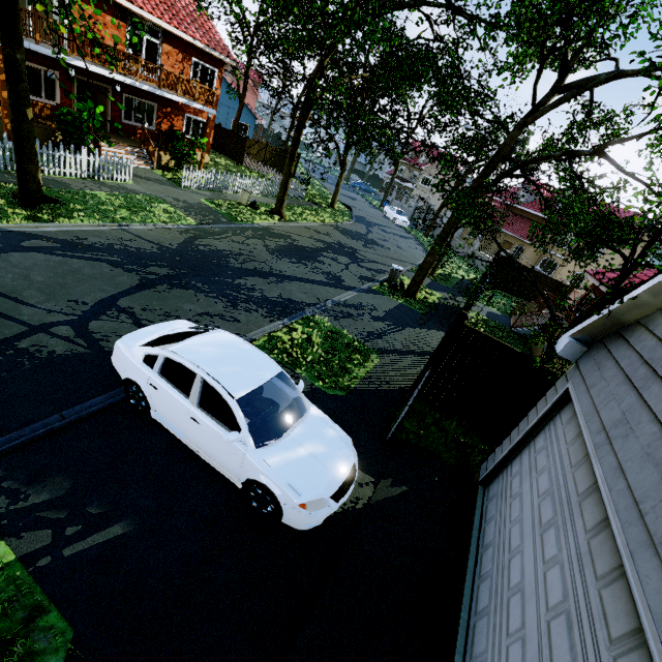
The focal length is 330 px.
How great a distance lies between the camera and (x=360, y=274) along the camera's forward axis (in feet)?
54.8

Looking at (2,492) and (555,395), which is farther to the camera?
(555,395)

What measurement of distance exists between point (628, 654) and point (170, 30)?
26.1 meters

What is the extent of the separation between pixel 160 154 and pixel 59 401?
61.7 feet

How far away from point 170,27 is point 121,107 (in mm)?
18179

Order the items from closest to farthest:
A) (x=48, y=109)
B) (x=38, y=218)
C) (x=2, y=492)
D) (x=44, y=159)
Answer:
(x=2, y=492), (x=38, y=218), (x=44, y=159), (x=48, y=109)

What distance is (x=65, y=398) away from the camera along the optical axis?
5445mm

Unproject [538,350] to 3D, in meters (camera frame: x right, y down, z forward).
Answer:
(9.09, 0.84, 14.52)

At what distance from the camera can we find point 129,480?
4664 mm

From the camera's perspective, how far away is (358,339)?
34.5ft

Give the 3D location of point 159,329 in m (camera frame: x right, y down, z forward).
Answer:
(-3.16, -0.03, 6.11)

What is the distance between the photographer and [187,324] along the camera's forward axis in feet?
21.5

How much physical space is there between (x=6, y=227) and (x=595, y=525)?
13504 millimetres

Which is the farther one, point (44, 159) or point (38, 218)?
point (44, 159)

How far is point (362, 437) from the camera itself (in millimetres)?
6977

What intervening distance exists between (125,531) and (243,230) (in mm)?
13987

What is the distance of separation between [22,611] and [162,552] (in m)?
1.27

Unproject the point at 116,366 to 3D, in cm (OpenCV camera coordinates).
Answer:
(-365, 61, 563)

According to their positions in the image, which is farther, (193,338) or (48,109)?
(48,109)

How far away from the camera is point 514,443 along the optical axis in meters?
5.72

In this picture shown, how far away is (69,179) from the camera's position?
42.6 ft

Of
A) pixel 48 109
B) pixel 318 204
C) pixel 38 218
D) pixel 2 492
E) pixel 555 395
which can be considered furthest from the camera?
pixel 318 204

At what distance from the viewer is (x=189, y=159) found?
2095 centimetres
